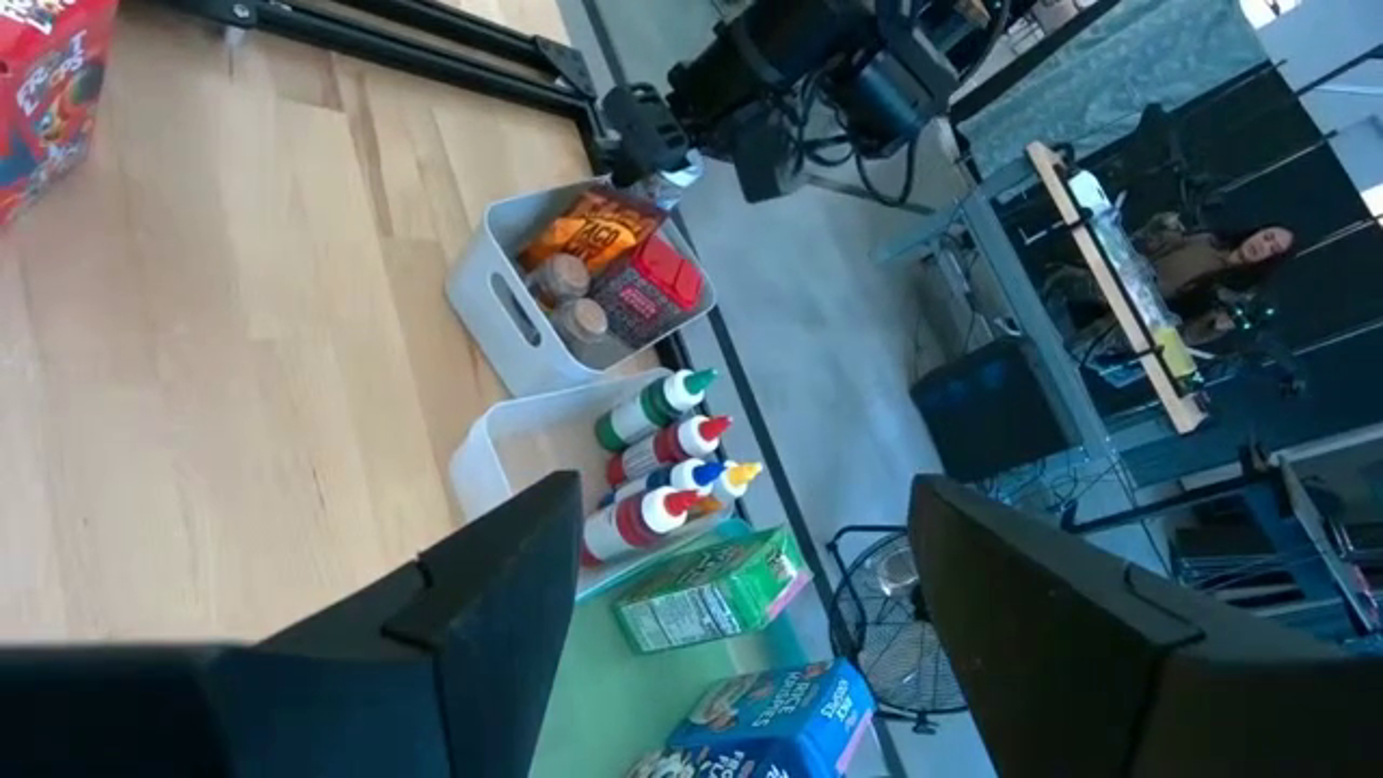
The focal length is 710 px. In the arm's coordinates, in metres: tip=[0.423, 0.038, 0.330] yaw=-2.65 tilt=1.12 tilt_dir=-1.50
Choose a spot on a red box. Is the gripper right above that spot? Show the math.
Red box: pixel (35, 98)
Spot straight below the gripper: (240, 743)
Gap right in the picture ≈ -0.176 m
Gap up in the picture ≈ 0.226 m
Picture right, in the arm's axes = (cos(yaw), sin(yaw)) = (cos(-2.65), sin(-2.65)) = (-0.882, -0.472)
Picture up, in the arm's axes = (-sin(yaw), cos(yaw)) = (0.472, -0.882)
Move = gap right × picture right + gap up × picture up = -0.176 × (-0.882, -0.472) + 0.226 × (0.472, -0.882) = (0.262, -0.116) m
Goal = tip + move = (0.423, 0.038) + (0.262, -0.116) = (0.685, -0.078) m
Distance to move = √(0.262² + (-0.116)²) = 0.287 m
Lined up (within 0.02 m)? 0.287 ≥ 0.02, so no
